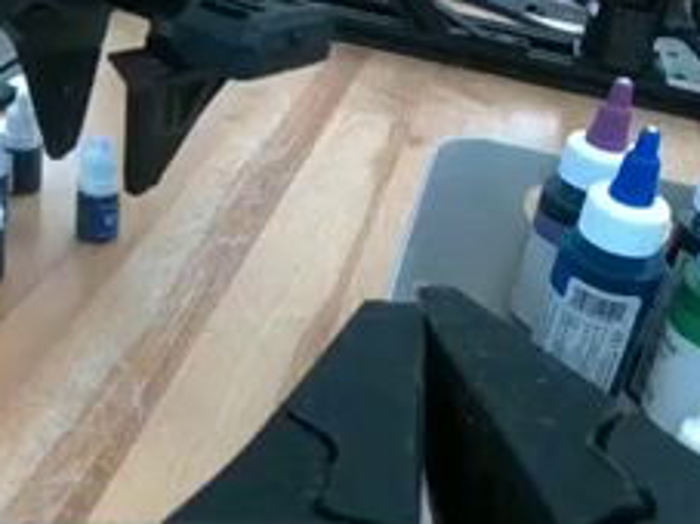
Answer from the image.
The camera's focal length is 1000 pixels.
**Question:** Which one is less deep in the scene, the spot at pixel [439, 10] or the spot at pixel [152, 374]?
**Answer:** spot at pixel [152, 374]

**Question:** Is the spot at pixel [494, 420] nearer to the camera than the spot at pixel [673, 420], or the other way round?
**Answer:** spot at pixel [494, 420]

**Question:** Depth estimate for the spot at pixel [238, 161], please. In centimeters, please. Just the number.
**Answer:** 52.7

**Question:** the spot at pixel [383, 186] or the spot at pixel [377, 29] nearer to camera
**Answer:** spot at pixel [383, 186]

